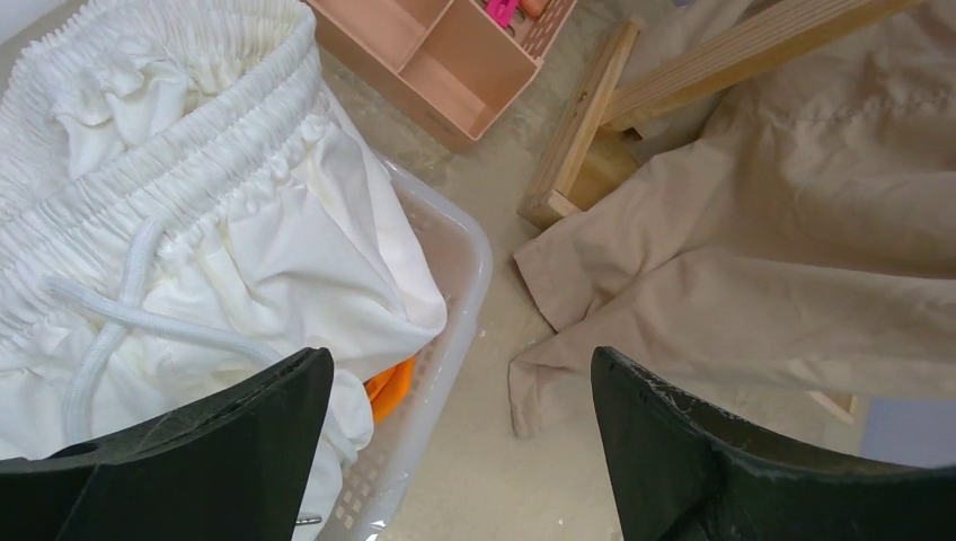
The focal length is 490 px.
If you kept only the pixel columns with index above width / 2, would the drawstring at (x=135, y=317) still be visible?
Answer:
no
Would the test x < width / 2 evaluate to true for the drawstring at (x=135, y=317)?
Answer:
yes
